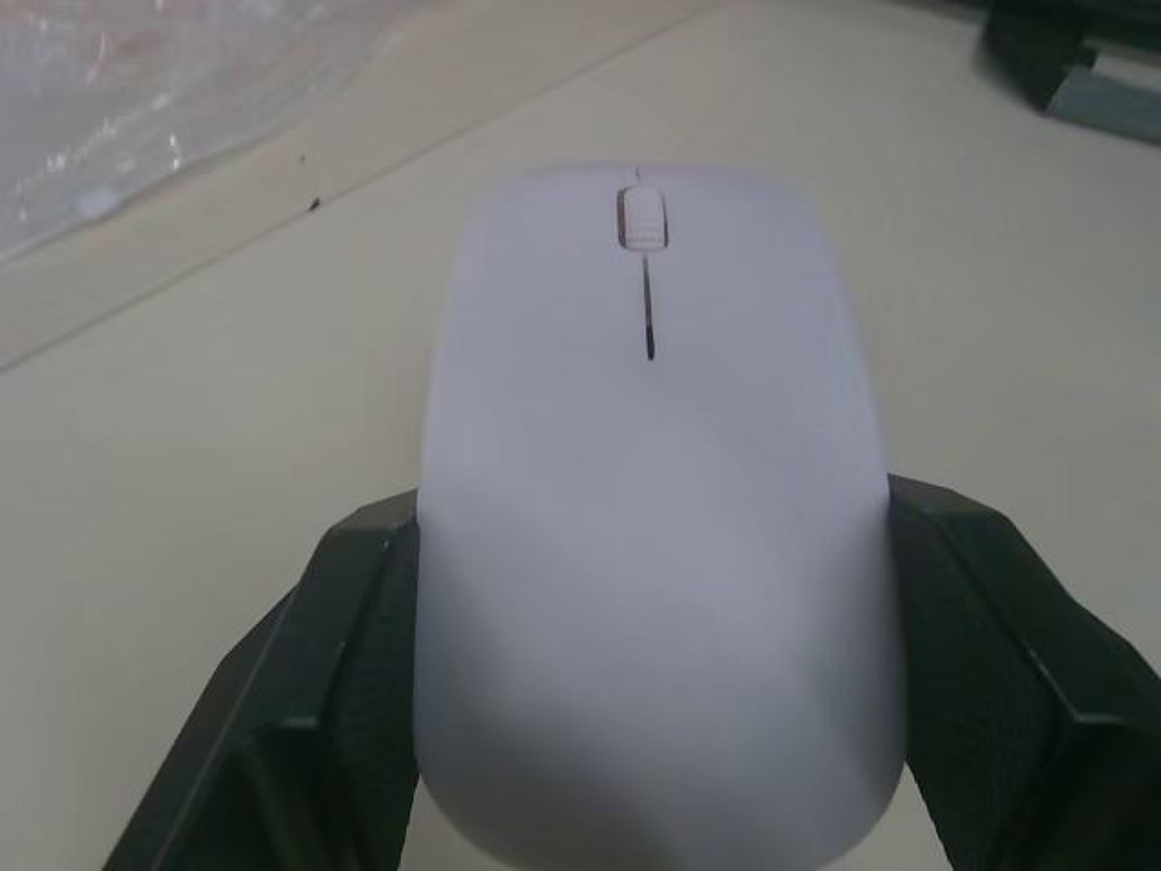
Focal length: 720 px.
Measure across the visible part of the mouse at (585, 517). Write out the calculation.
Physical size ≈ 5.5 cm
Opposite edges: (418, 517), (886, 517)
Apparent size = 886 − 418 = 468 px
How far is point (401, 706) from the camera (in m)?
0.074
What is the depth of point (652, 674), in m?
0.074
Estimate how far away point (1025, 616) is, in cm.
6.3
